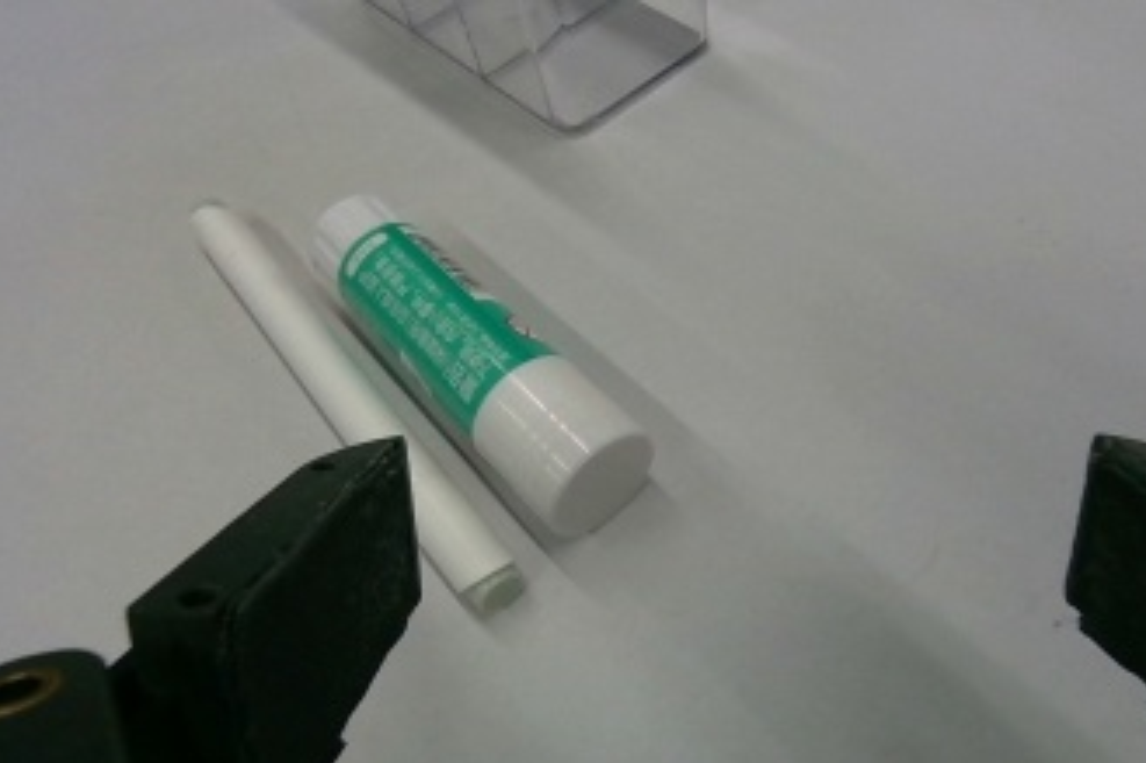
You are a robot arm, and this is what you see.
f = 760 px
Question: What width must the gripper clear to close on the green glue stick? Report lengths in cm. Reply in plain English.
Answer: To fit around the green glue stick, the fingers should spread 2.3 cm.

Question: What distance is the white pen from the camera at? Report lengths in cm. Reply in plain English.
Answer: The camera sees the white pen at a depth of 14.3 cm.

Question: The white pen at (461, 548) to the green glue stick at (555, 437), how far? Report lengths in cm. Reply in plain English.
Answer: The 3D distance between the white pen at (461, 548) and the green glue stick at (555, 437) comes to 2.9 cm.

